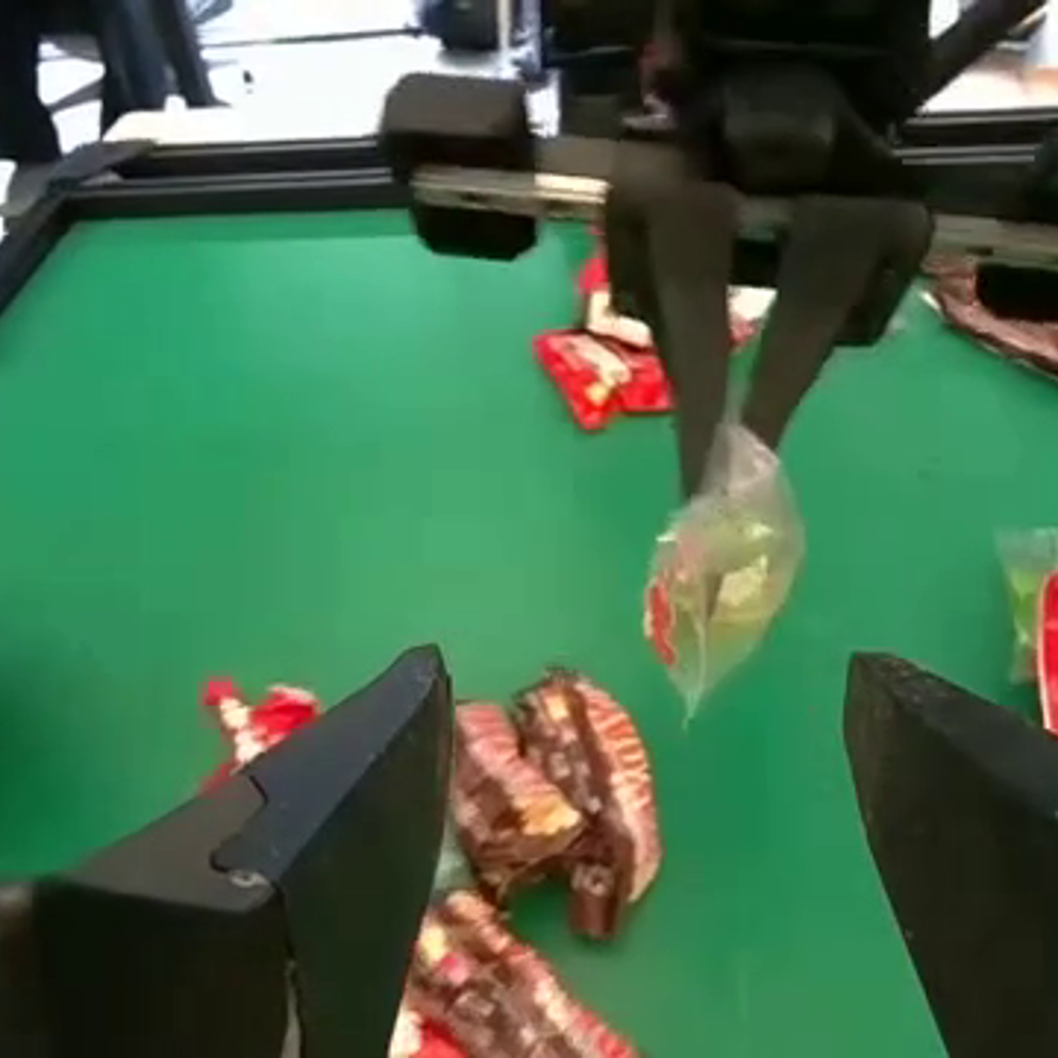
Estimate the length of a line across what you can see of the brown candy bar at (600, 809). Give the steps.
Physical size ≈ 7.9 cm
Opposite edges: (563, 671), (627, 904)
Size in pixels = √((627 − 563)² + (904 − 671)²) = 242 px
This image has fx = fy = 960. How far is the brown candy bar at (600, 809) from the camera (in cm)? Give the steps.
Depth = focal length × physical size ÷ size in pixels = 960 × 7.9 ÷ 242 = 31.3 cm
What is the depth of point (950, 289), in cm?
48.7
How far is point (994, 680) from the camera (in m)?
0.341
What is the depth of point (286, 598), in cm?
39.6
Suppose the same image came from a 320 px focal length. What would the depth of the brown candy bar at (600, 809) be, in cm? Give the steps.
Depth = focal length × physical size ÷ size in pixels = 320 × 7.9 ÷ 242 = 10.4 cm
